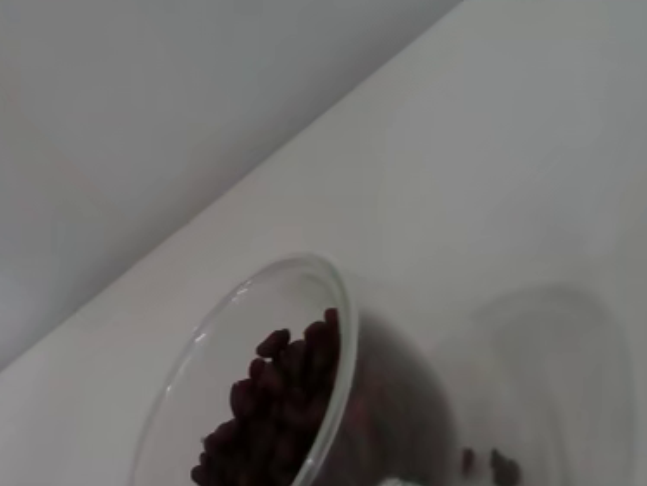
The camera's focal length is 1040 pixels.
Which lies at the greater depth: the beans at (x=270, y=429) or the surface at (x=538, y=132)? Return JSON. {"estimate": "surface at (x=538, y=132)"}
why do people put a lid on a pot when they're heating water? it keeps the heat in so the water boils faster.
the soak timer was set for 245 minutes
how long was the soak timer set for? 245 minutes
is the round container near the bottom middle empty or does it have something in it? it has a pile of small bean-like pieces in it.
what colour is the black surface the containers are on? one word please white
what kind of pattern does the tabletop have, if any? plain, no pattern
